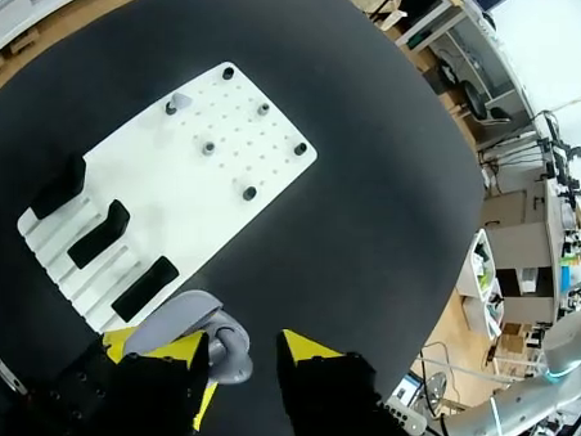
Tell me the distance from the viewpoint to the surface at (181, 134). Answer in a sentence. The estimated depth of the surface at (181, 134) from the camera is 24.5 cm.
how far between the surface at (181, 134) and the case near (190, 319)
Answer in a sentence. The 3D distance between the surface at (181, 134) and the case near (190, 319) comes to 20.5 cm.
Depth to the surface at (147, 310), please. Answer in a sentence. The distance from the camera to the surface at (147, 310) is 20.8 cm.
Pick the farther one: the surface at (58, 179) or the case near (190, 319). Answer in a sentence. Between the surface at (58, 179) and the case near (190, 319), the one lying at greater depth is the surface at (58, 179).
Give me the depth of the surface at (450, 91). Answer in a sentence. From where the picture was taken, the surface at (450, 91) is about 181.7 cm away.
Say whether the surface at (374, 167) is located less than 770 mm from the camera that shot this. yes
